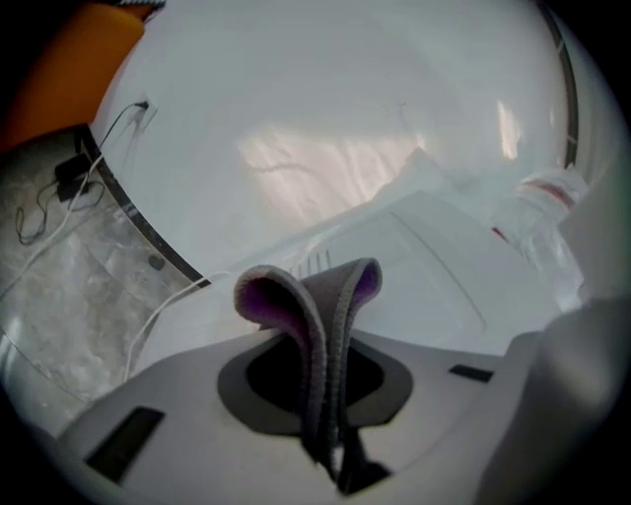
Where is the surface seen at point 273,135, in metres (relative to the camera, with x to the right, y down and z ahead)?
(-0.096, -0.264, 0.279)

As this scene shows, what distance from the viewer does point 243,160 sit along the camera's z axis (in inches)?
12.08

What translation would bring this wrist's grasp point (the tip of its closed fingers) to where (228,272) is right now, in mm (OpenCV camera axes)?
(-353, 27, 424)

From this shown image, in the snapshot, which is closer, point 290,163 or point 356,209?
point 290,163

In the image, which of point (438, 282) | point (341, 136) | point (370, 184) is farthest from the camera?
point (370, 184)

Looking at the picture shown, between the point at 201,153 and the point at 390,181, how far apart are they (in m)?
0.501

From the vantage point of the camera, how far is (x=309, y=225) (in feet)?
1.409

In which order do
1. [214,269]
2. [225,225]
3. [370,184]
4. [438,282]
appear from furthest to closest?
[214,269] → [225,225] → [370,184] → [438,282]

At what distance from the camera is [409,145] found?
0.292m

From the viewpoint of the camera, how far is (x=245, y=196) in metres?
0.365

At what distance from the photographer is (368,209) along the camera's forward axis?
1.322 ft

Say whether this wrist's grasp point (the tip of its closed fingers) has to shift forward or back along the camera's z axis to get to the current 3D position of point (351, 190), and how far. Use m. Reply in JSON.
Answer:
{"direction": "forward", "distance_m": 0.261}

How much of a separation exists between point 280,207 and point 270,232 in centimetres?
8.7

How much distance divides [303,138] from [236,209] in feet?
0.850

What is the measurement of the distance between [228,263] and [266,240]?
0.200 m

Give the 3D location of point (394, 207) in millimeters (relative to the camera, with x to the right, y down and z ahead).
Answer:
(223, -127, 383)

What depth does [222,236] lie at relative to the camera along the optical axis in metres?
0.437

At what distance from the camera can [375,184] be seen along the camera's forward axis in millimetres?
362

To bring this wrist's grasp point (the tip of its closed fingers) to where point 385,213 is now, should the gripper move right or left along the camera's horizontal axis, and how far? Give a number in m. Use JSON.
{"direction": "right", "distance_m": 0.188}

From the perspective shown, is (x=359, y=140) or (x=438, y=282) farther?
(x=359, y=140)

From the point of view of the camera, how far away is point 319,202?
1.278 ft

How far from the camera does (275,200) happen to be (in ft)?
1.243

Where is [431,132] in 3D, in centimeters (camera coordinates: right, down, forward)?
(30.0, -31.2, 26.5)

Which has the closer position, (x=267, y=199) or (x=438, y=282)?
(x=438, y=282)

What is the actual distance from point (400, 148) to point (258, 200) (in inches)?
15.52

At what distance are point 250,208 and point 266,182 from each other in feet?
0.288

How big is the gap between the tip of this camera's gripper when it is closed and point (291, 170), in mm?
344
